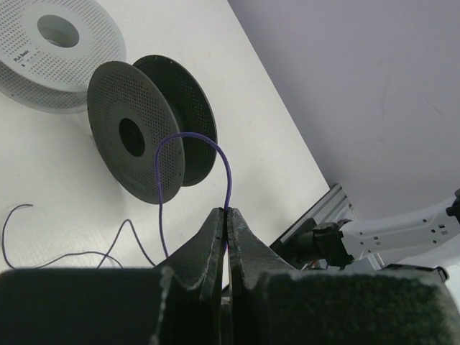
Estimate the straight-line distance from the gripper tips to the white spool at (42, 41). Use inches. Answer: roughly 16.8 in
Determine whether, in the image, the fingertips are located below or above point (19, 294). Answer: above
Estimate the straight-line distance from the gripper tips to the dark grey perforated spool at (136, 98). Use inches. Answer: roughly 11.0 in
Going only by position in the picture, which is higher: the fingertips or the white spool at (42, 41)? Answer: the white spool at (42, 41)
